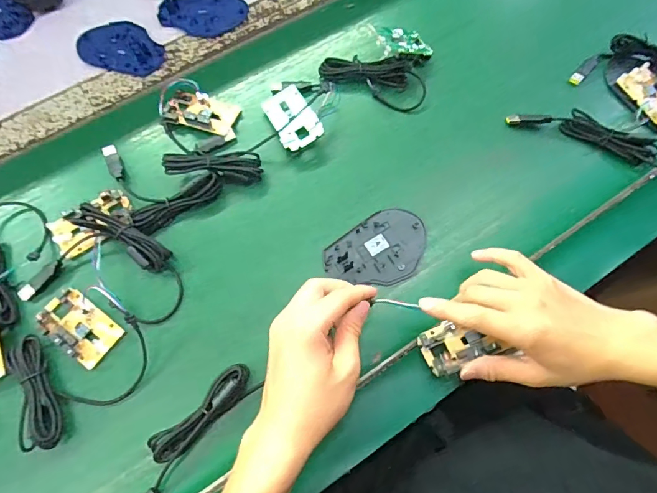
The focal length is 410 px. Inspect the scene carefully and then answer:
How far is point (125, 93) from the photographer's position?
1.652 feet

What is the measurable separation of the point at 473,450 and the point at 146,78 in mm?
542

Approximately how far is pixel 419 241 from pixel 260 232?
0.168 meters

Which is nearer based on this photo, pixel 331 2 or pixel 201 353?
pixel 201 353

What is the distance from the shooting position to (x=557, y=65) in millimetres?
527

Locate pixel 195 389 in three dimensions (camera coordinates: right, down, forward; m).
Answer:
(-0.120, 0.130, 0.383)

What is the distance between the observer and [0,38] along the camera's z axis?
545 mm

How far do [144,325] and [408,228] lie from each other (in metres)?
0.282

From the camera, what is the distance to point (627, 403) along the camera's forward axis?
1.574 feet

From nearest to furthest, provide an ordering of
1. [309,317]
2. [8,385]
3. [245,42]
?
1. [309,317]
2. [8,385]
3. [245,42]

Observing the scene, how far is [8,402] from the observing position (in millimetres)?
389

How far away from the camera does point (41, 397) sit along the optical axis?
383 mm

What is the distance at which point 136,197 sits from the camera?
1.494ft

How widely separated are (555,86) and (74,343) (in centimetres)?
60.4

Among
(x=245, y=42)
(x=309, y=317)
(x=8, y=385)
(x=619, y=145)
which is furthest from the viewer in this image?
(x=245, y=42)

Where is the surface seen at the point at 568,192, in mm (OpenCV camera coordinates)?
(266, -60, 445)

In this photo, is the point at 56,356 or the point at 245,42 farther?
the point at 245,42

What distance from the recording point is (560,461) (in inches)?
11.98

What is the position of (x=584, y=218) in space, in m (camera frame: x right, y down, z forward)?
(0.281, -0.030, 0.441)

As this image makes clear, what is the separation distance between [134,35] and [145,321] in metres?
0.368

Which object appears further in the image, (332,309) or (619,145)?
(619,145)

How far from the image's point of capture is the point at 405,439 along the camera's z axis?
455mm

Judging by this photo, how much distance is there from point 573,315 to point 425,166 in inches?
8.58
